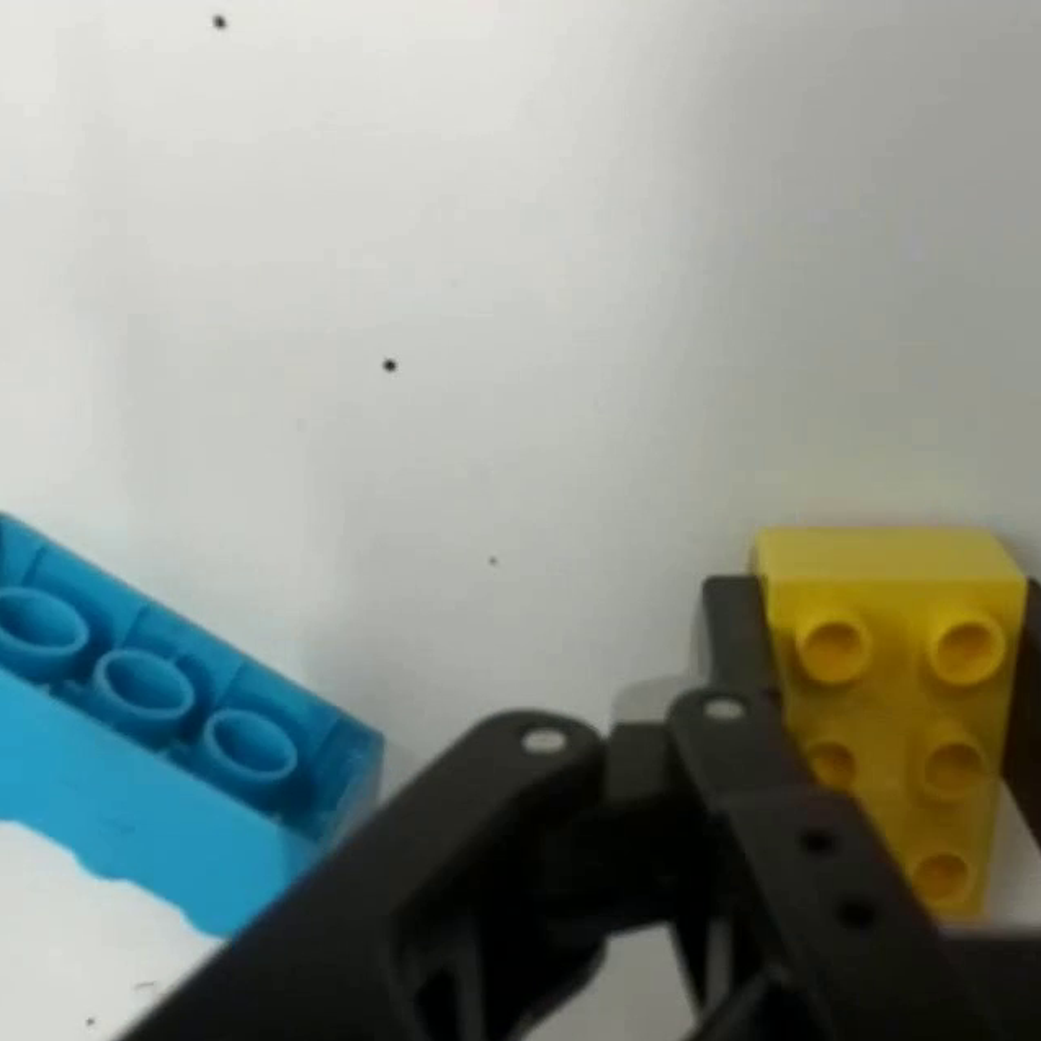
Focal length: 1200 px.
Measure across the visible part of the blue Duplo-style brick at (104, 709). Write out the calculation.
Actual size ~ 3.6 cm
Opposite edges: (33, 831), (164, 609)
Apparent size = sqrt((164 - 33)**2 + (831 - 609)**2) = 258 px
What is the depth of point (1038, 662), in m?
0.148
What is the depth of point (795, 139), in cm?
14.9
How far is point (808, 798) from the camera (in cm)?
10.3
